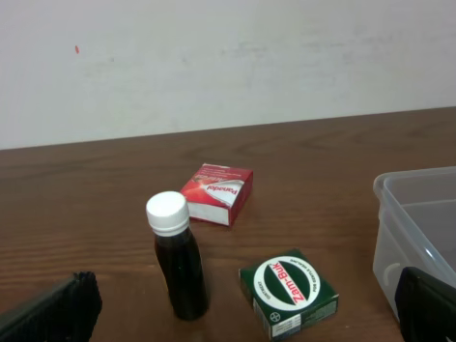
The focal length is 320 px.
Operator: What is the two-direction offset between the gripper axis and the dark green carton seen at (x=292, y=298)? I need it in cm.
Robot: 4.2 right, then 12.7 down
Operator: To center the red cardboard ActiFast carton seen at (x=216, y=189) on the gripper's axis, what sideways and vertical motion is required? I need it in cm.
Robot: 2.8 left, then 10.9 down
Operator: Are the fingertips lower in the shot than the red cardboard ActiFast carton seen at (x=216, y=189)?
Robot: yes
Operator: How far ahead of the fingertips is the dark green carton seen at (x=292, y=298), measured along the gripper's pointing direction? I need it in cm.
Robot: 11.1
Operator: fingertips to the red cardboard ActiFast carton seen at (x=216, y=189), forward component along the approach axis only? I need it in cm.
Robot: 25.8
